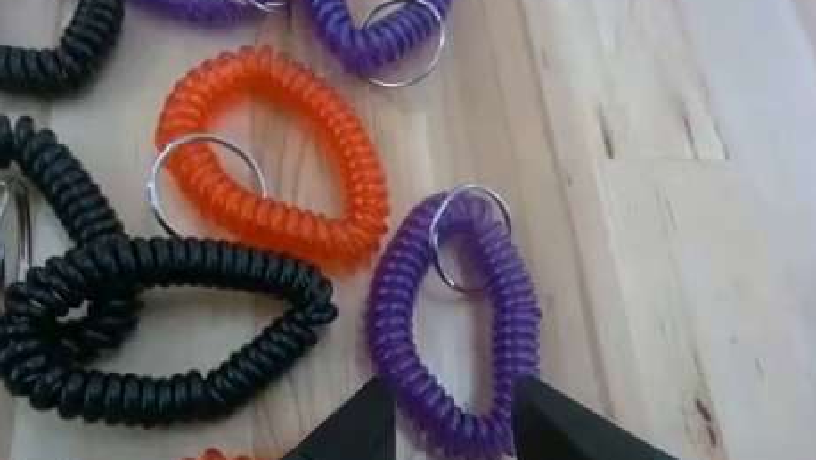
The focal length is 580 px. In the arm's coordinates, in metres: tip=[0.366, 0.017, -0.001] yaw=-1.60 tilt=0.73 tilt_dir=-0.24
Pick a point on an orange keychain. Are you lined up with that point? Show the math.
Orange keychain: pixel (252, 72)
Going straight down, the gripper lands at: (445, 403)
Gap right in the image ~ -0.044 m
Gap up in the image ~ 0.076 m
Image right, in the arm's axes = (cos(yaw), sin(yaw)) = (cos(-1.60), sin(-1.60)) = (-0.029, -1.000)
Image up, in the arm's axes = (-sin(yaw), cos(yaw)) = (1.000, -0.029)
Move = gap right * image right + gap up * image up = -0.044 * (-0.029, -1.000) + 0.076 * (1.000, -0.029) = (0.077, 0.042) m
New position = tip + move = (0.366, 0.017) + (0.077, 0.042) = (0.443, 0.059) m
Distance to move = sqrt(0.077**2 + 0.042**2) = 0.088 m
Lined up (within 0.02 m)? 0.088 >= 0.02, so no
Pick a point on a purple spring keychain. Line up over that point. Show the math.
Purple spring keychain: pixel (465, 435)
Going straight down, the gripper lands at: (445, 403)
Gap right in the image ~ 0.004 m
Gap up in the image ~ -0.007 m
Image right, in the arm's axes = (cos(yaw), sin(yaw)) = (cos(-1.60), sin(-1.60)) = (-0.029, -1.000)
Image up, in the arm's axes = (-sin(yaw), cos(yaw)) = (1.000, -0.029)
Move = gap right * image right + gap up * image up = 0.004 * (-0.029, -1.000) + (-0.007) * (1.000, -0.029) = (-0.007, -0.004) m
New position = tip + move = (0.366, 0.017) + (-0.007, -0.004) = (0.359, 0.013) m
Distance to move = sqrt((-0.007)**2 + (-0.004)**2) = 0.008 m
Lined up already (within 0.02 m)? 0.008 < 0.02, so yes
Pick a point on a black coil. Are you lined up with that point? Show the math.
Black coil: pixel (122, 266)
Going straight down, the gripper lands at: (445, 403)
Gap right in the image ~ -0.063 m
Gap up in the image ~ 0.021 m
Image right, in the arm's axes = (cos(yaw), sin(yaw)) = (cos(-1.60), sin(-1.60)) = (-0.029, -1.000)
Image up, in the arm's axes = (-sin(yaw), cos(yaw)) = (1.000, -0.029)
Move = gap right * image right + gap up * image up = -0.063 * (-0.029, -1.000) + 0.021 * (1.000, -0.029) = (0.023, 0.062) m
New position = tip + move = (0.366, 0.017) + (0.023, 0.062) = (0.389, 0.079) m
Distance to move = sqrt(0.023**2 + 0.062**2) = 0.066 m
Lined up (within 0.02 m)? 0.066 >= 0.02, so no
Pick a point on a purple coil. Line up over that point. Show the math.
Purple coil: pixel (367, 47)
Going straight down, the gripper lands at: (445, 403)
Gap right in the image ~ -0.018 m
Gap up in the image ~ 0.087 m
Image right, in the arm's axes = (cos(yaw), sin(yaw)) = (cos(-1.60), sin(-1.60)) = (-0.029, -1.000)
Image up, in the arm's axes = (-sin(yaw), cos(yaw)) = (1.000, -0.029)
Move = gap right * image right + gap up * image up = -0.018 * (-0.029, -1.000) + 0.087 * (1.000, -0.029) = (0.088, 0.015) m
New position = tip + move = (0.366, 0.017) + (0.088, 0.015) = (0.454, 0.032) m
Distance to move = sqrt(0.088**2 + 0.015**2) = 0.089 m
Lined up already (within 0.02 m)? 0.089 >= 0.02, so no
